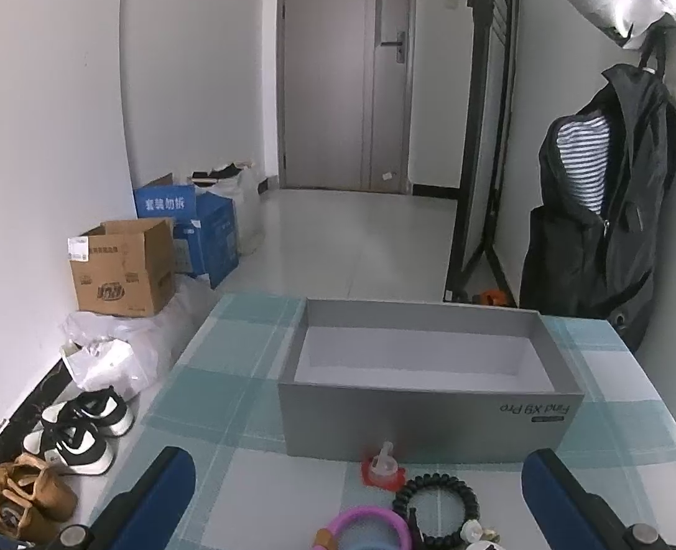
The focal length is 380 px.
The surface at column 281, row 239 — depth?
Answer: About 170.6 cm
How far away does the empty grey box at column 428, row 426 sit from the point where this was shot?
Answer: About 20.0 cm
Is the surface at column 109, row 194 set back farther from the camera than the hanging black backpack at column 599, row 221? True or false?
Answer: True
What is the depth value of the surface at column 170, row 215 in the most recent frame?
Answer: About 118.5 cm
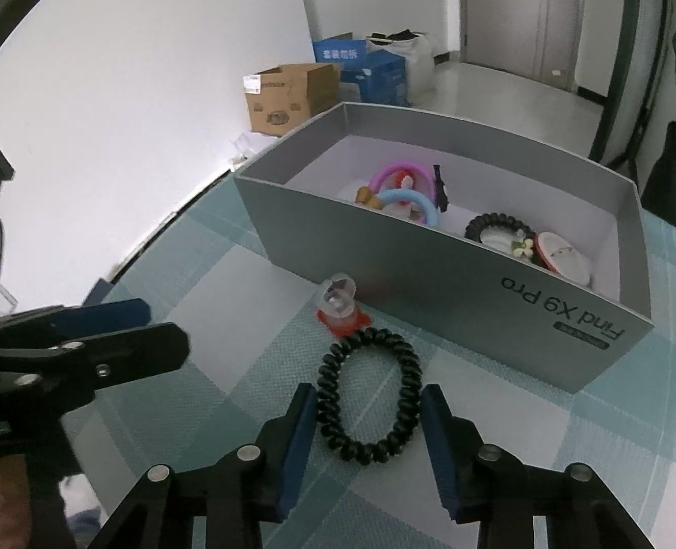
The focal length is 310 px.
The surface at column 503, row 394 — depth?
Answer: About 11.4 cm
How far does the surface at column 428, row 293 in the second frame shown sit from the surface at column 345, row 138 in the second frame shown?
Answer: About 13.2 cm
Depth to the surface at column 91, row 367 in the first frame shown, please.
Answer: About 79.1 cm
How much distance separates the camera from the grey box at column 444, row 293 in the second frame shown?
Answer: About 11.4 cm
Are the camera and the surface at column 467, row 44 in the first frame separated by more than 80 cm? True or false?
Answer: True
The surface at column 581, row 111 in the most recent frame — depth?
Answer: About 122.8 cm
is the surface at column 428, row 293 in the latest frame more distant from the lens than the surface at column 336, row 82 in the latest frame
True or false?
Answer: False
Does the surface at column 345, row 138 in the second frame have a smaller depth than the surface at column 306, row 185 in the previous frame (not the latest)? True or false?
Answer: True
